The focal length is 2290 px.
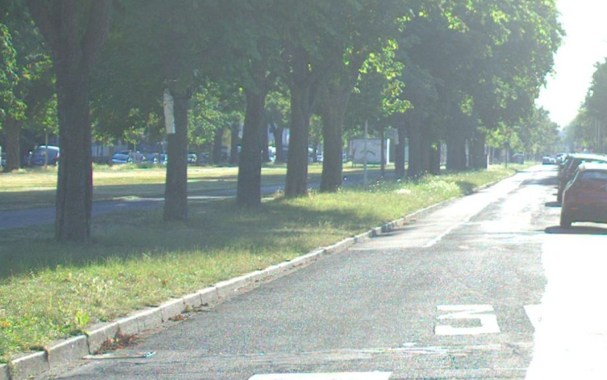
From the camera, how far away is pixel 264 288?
28949mm

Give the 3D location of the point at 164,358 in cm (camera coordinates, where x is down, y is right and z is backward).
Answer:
(148, -123, -2034)

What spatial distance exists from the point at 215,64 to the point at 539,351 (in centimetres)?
2441

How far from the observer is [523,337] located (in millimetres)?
21395

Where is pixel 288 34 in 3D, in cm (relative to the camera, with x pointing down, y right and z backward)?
(-282, -27, -4165)

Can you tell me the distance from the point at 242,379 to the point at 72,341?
1721 millimetres

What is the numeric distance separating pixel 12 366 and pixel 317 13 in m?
27.8

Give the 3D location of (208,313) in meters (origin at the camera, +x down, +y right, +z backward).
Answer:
(1.31, -1.02, -24.44)

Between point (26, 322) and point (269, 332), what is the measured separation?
2.98 metres

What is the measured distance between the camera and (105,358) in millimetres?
19129

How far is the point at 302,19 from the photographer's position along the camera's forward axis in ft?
143

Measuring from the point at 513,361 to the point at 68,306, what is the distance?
18.7 feet

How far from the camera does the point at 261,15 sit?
3974 cm

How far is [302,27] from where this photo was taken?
143ft

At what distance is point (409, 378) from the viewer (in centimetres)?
1758

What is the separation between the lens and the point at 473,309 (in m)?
25.5

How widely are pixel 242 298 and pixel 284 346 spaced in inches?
227

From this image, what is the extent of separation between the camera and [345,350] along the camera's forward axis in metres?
20.7
